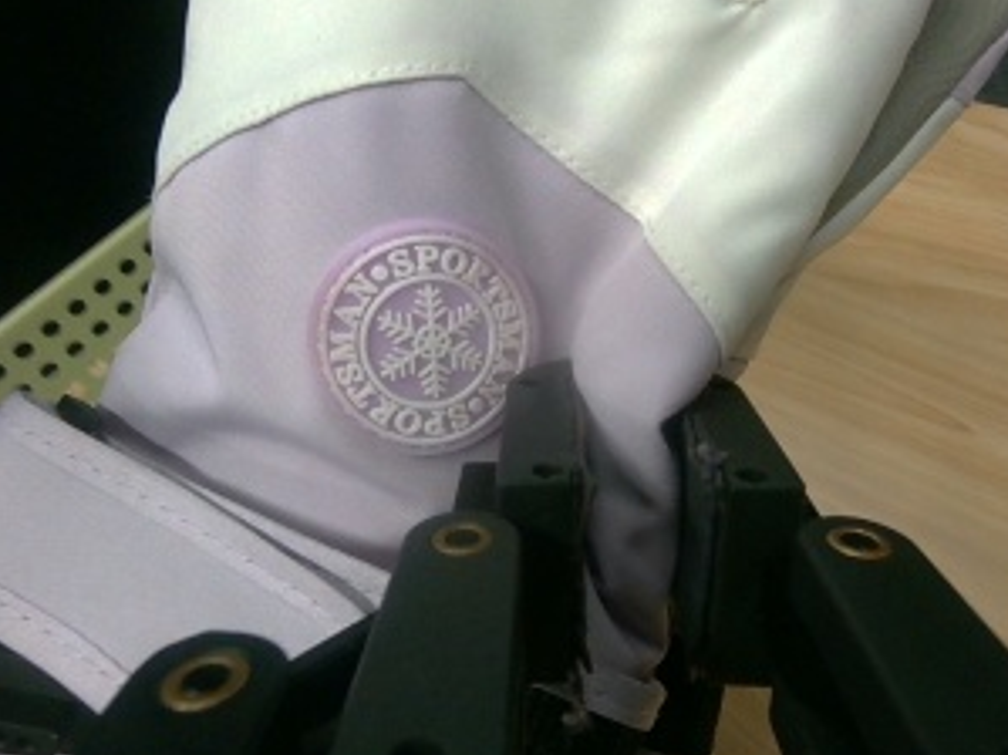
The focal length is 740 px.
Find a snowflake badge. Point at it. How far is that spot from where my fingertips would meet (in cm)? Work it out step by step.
Where the fingertips would meet: at (602, 436), depth ~ 11.2 cm
Snowflake badge: at (426, 342), depth ~ 8.8 cm
Ahead = object depth - fingertip depth = 8.8 - 11.2 = -2.4 cm
Right of the fingertips ~ -2.3 cm
Down from the fingertips ~ -1.3 cm
Total distance = sqrt(ahead**2 + right**2 + down**2) = sqrt((-2.4)**2 + (-2.3)**2 + (-1.3)**2) = 3.6 cm
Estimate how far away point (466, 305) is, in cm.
8.8
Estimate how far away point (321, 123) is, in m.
0.083
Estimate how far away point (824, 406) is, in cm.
30.1
